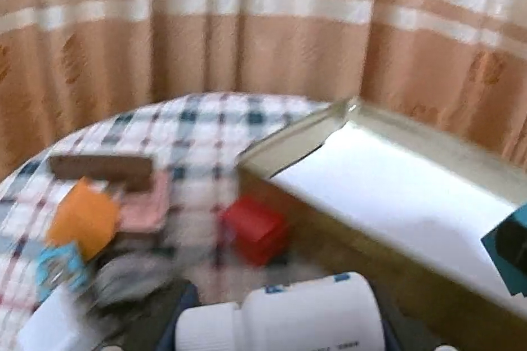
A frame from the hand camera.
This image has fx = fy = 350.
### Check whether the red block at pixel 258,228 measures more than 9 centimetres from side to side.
No

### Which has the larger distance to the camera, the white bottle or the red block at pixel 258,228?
The red block

